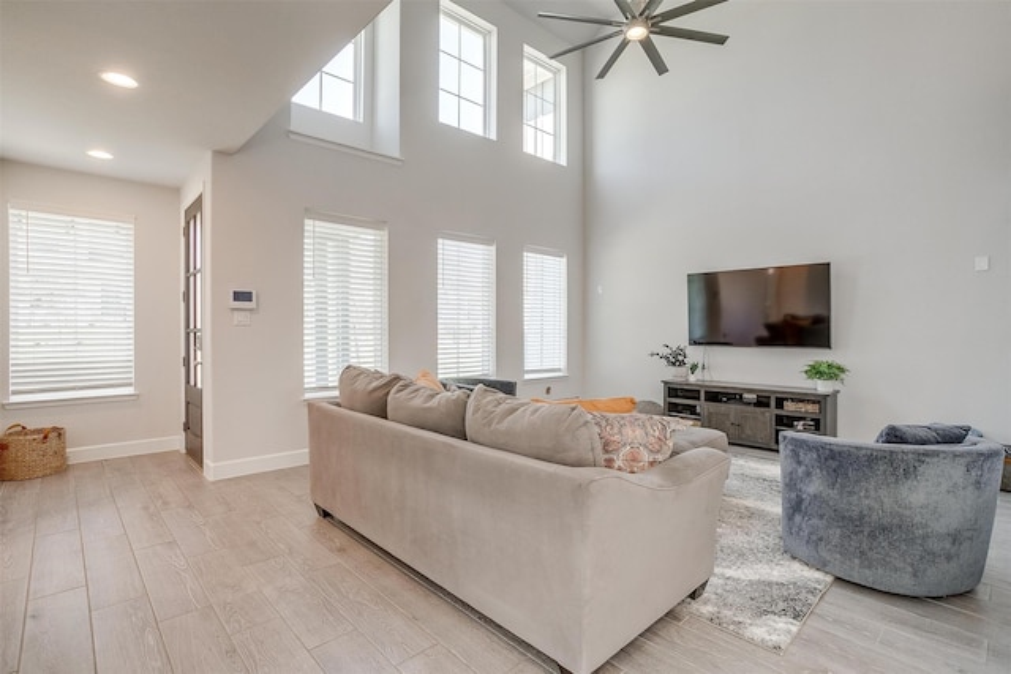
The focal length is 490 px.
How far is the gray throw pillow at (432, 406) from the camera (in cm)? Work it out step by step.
Opposite edges: (387, 399), (465, 415)
Actual size ~ 36.9 cm
Size in the image = sqrt((465 - 387)**2 + (415 - 399)**2) = 80 px
Depth = focal length * actual size / size in the image = 490 * 36.9 / 80 = 226.0 cm
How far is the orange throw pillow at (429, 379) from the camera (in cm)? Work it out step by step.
Opposite edges: (415, 375), (445, 388)
Actual size ~ 21.7 cm
Size in the image = sqrt((445 - 415)**2 + (388 - 375)**2) = 33 px
Depth = focal length * actual size / size in the image = 490 * 21.7 / 33 = 322.2 cm
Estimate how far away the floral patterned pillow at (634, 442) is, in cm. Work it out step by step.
Opposite edges: (593, 423), (691, 424)
Actual size ~ 36.2 cm
Size in the image = sqrt((691 - 593)**2 + (424 - 423)**2) = 98 px
Depth = focal length * actual size / size in the image = 490 * 36.2 / 98 = 181.0 cm
